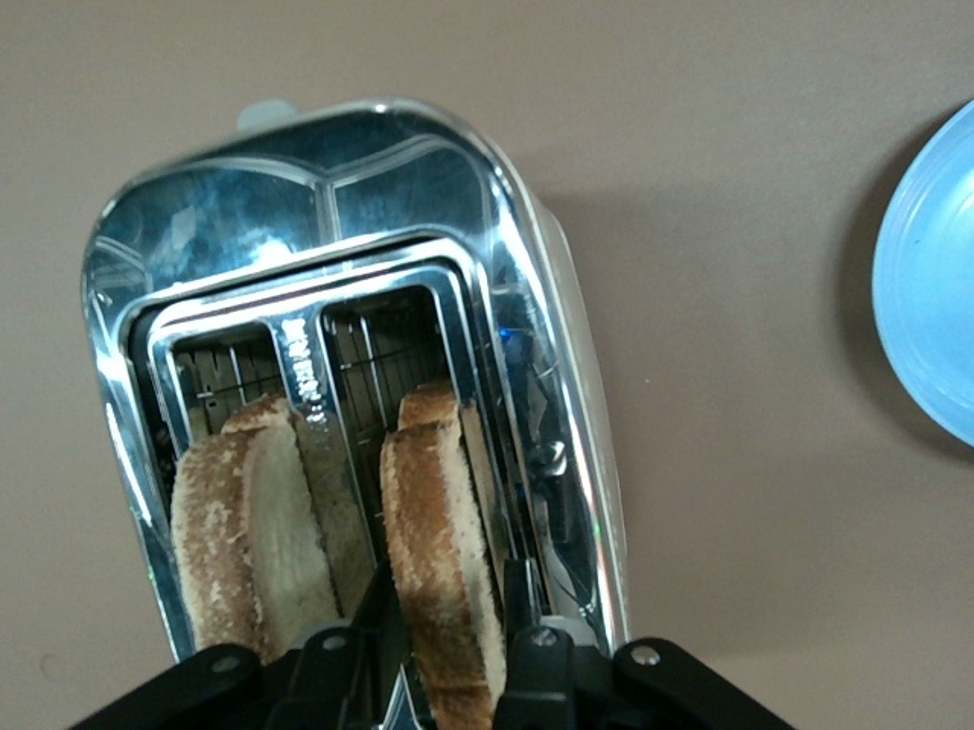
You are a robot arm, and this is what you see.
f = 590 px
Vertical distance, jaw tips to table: 19.2 cm
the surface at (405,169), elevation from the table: 18.1 cm
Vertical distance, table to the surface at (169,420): 17.9 cm
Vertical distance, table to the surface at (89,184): 0.0 cm
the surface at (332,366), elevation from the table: 17.8 cm
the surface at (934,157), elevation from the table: 1.8 cm
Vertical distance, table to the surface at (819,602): 0.0 cm
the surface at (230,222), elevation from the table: 18.2 cm
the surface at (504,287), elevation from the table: 17.9 cm
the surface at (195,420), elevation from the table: 17.9 cm
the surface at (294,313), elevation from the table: 18.2 cm
